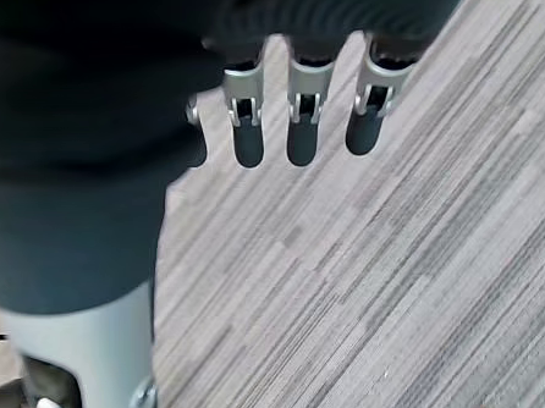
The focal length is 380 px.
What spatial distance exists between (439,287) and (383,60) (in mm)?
554

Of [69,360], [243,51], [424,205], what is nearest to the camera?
[69,360]

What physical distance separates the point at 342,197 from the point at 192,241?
16.83 inches

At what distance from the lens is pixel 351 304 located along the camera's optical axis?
0.680 meters

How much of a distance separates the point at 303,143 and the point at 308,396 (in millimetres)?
580

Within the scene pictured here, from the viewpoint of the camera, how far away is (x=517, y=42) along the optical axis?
2.545ft

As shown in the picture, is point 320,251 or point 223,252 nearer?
point 320,251

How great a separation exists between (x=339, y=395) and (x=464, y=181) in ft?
1.338

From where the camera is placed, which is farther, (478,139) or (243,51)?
(478,139)

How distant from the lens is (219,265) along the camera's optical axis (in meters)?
0.913

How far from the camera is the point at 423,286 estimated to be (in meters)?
0.631

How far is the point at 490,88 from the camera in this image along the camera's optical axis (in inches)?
29.78

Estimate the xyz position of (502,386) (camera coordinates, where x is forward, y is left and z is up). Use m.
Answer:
(0.507, -0.290, -0.232)

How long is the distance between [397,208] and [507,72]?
302mm

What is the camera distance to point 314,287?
0.737 m

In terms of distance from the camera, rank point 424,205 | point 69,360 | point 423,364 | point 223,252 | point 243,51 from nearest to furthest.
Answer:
point 69,360 → point 243,51 → point 423,364 → point 424,205 → point 223,252

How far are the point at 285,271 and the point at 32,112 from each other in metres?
0.771

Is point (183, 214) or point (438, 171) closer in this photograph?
point (438, 171)

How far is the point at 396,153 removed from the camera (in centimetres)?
79.5

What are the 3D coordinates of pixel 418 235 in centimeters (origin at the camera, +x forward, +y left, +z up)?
(68.0, -24.3, -5.5)

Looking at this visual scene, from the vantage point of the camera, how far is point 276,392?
0.668 meters

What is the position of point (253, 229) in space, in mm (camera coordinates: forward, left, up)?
(910, 45, -60)

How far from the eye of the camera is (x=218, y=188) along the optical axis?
1072 millimetres
